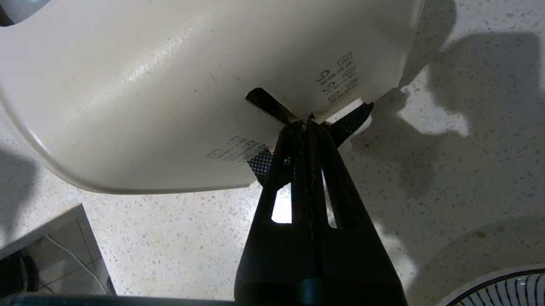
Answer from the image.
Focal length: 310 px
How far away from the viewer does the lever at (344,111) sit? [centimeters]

Roughly 13.9 centimeters.

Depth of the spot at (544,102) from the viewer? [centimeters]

Maybe 19.0 centimeters.

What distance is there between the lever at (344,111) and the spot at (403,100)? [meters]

It's about 0.095 meters.

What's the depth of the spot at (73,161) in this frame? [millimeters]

81 millimeters from the camera.

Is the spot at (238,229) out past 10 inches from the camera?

nope

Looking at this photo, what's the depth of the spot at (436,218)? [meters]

Close to 0.202 meters.

